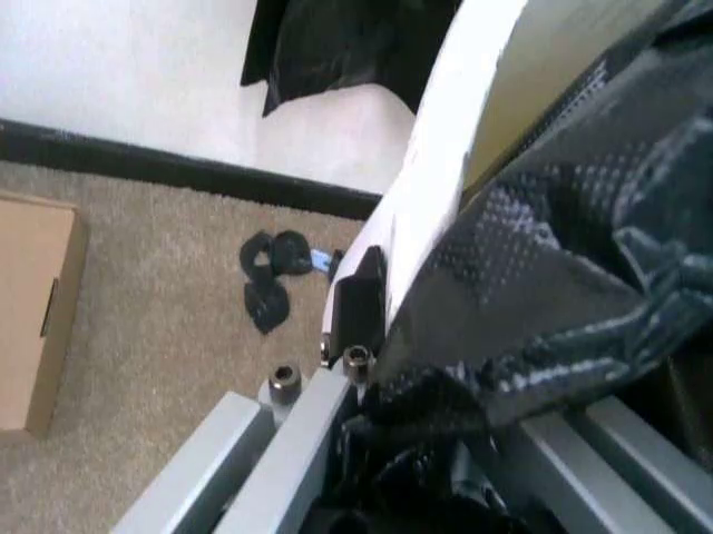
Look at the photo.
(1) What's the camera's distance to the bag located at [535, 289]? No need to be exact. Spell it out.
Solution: Fifty-five millimetres.
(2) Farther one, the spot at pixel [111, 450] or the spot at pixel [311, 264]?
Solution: The spot at pixel [311, 264].
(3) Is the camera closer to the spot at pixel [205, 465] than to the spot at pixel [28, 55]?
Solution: Yes.
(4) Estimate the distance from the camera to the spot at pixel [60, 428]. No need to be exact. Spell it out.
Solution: Three hundred seventy-two millimetres.
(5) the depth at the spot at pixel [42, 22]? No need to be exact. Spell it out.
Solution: Three hundred forty-nine millimetres.
